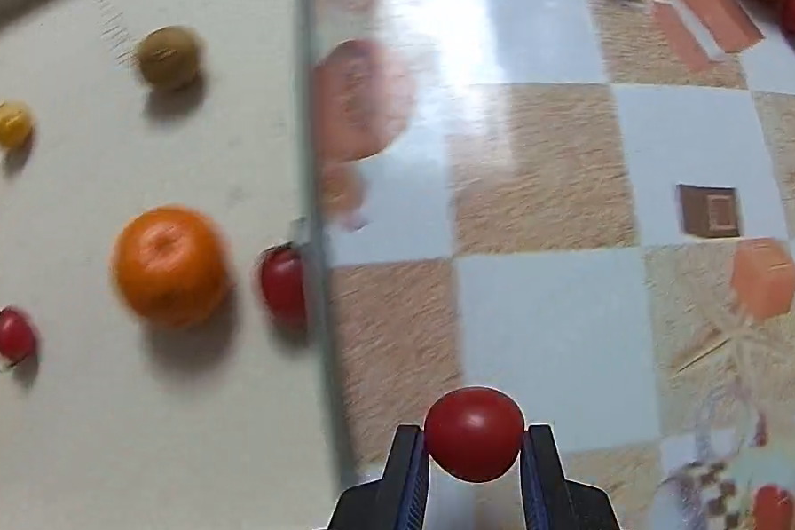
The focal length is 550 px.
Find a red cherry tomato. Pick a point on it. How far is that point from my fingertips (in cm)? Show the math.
Where the fingertips would meet: pixel (473, 443), depth: about 13.1 cm
Red cherry tomato: pixel (474, 434), depth: about 11.5 cm
Ahead = object depth - fingertip depth = 11.5 - 13.1 = -1.6 cm
Right of the fingertips: about 0.0 cm
Down from the fingertips: about -0.6 cm
Straight-line distance = sqrt(ahead^2 + right^2 + down^2) = sqrt((-1.6)^2 + 0.0^2 + (-0.6)^2) = 1.7 cm
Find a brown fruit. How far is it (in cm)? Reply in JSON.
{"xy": [169, 56], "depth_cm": 16.6}
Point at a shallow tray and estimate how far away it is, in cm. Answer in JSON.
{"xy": [317, 193], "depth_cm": 17.6}
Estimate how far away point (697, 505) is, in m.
0.171
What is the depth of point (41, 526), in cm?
15.6
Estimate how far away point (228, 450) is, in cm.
16.7
